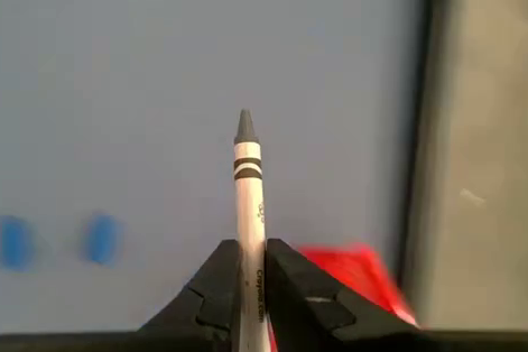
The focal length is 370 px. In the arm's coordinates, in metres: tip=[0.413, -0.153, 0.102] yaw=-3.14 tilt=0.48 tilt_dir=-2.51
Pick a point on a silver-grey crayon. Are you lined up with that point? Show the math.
Silver-grey crayon: pixel (249, 213)
Where the gripper would land: (162, 217)
Gap right in the picture ~ -0.004 m
Gap up in the picture ~ 0.016 m
Picture right, in the arm's axes = (cos(yaw), sin(yaw)) = (cos(-3.14), sin(-3.14)) = (-1.000, -0.002)
Picture up, in the arm's axes = (-sin(yaw), cos(yaw)) = (0.002, -1.000)
Move = gap right * picture right + gap up * picture up = -0.004 * (-1.000, -0.002) + 0.016 * (0.002, -1.000) = (0.004, -0.016) m
New position = tip + move = (0.413, -0.153) + (0.004, -0.016) = (0.417, -0.169) m
Distance to move = sqrt(0.004**2 + (-0.016)**2) = 0.016 m
Lined up (within 0.02 m)? 0.016 < 0.02, so yes
